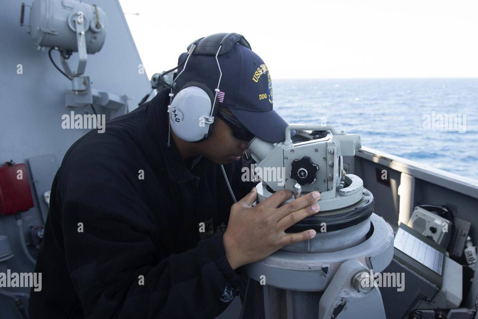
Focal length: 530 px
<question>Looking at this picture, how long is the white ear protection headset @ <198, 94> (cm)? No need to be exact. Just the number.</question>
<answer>21</answer>
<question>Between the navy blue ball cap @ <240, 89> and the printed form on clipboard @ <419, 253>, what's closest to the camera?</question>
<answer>navy blue ball cap</answer>
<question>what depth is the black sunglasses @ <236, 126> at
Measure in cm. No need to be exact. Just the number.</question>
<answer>112</answer>
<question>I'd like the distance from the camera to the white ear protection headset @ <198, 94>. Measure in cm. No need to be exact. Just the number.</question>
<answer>106</answer>
